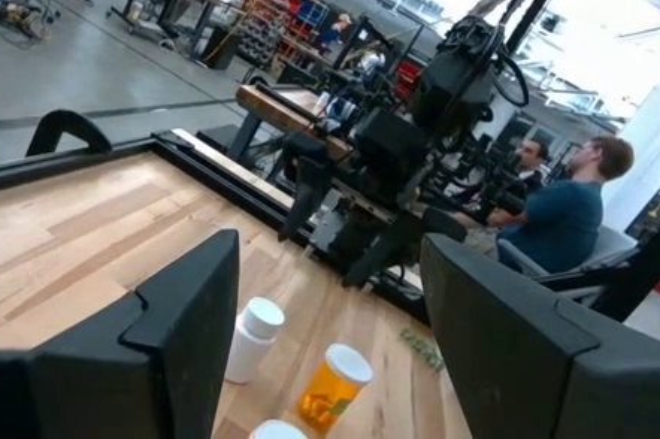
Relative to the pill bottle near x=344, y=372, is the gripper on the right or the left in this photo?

left

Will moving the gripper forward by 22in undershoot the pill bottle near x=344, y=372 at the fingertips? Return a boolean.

false

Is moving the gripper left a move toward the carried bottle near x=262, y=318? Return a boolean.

true

